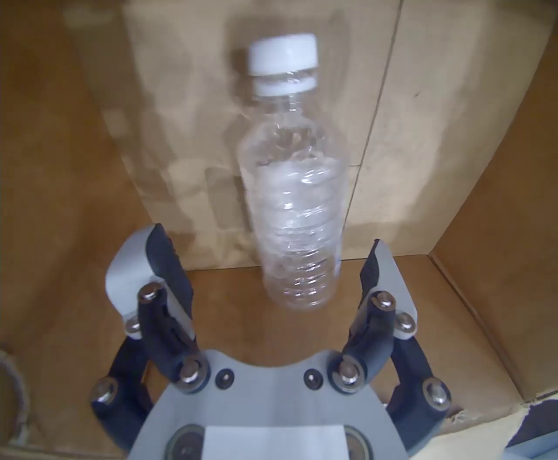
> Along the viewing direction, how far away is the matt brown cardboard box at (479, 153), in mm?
157mm
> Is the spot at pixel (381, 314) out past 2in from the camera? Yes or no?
yes
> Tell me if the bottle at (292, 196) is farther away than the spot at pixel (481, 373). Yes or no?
no
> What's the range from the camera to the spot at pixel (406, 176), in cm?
16.9cm
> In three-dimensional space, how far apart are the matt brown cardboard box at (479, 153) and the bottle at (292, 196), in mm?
169mm
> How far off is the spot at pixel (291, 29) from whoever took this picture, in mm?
106mm
